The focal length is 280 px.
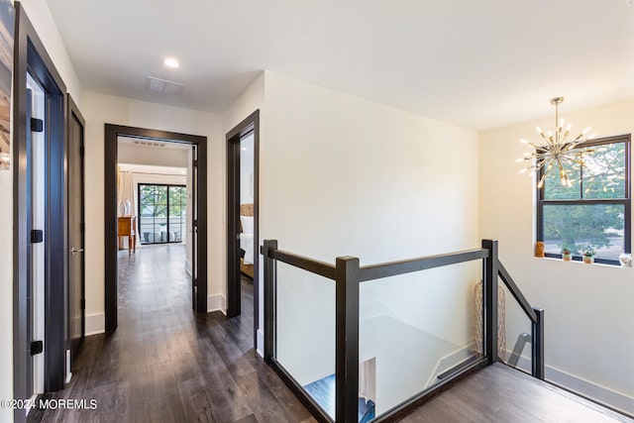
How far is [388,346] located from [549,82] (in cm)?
314

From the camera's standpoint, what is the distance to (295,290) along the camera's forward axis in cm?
256

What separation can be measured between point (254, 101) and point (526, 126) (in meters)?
3.75

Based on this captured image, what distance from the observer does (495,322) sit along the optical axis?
243cm

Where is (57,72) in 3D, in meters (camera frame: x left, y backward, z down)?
(1.73, -1.89, -0.92)

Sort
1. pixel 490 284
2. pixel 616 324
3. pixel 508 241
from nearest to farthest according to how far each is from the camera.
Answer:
pixel 490 284
pixel 616 324
pixel 508 241

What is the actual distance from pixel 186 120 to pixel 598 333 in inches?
216

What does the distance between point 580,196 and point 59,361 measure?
5.53 meters

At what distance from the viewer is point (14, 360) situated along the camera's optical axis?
4.01 ft

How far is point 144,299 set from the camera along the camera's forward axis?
398cm

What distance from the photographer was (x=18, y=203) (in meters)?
1.26

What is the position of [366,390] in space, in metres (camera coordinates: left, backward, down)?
(-0.53, -3.09, 1.95)

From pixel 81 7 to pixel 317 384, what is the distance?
3.20 m

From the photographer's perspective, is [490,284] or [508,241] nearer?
[490,284]

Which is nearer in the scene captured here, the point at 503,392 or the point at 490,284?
the point at 503,392

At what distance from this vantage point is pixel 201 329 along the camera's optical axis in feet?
9.95

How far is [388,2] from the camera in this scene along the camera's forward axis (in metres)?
1.68

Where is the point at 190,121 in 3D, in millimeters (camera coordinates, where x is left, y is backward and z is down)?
(1533, -3451, -1094)

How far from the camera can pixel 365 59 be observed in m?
2.33

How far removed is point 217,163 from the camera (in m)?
3.60

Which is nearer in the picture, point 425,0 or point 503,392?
point 425,0

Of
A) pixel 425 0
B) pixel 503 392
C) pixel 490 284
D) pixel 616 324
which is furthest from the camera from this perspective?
pixel 616 324

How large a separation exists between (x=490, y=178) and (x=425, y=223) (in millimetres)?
1490
